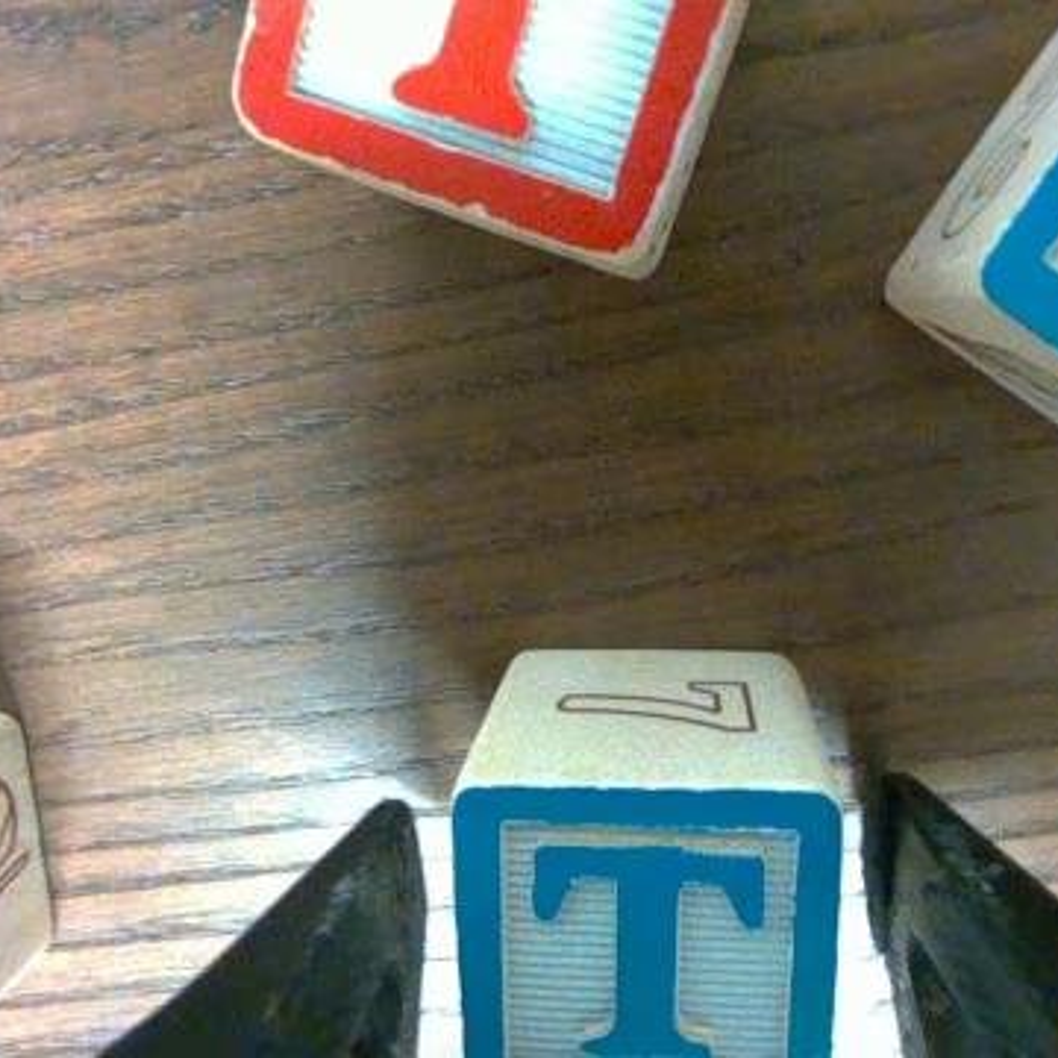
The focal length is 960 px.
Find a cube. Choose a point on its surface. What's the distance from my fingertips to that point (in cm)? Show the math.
Where the fingertips would meet: at (620, 874), depth ≈ 9.5 cm
Cube: at (648, 797), depth ≈ 7.1 cm
Forward = object depth − fingertip depth = 7.1 − 9.5 = -2.4 cm
Right of the fingertips ≈ 0.2 cm
Down from the fingertips ≈ -1.4 cm
Straight-line distance = √(forward² + right² + down²) = √((-2.4)² + 0.2² + (-1.4)²) = 2.8 cm
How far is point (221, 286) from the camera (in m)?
0.10
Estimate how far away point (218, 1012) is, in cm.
5.9
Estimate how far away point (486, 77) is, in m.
0.06
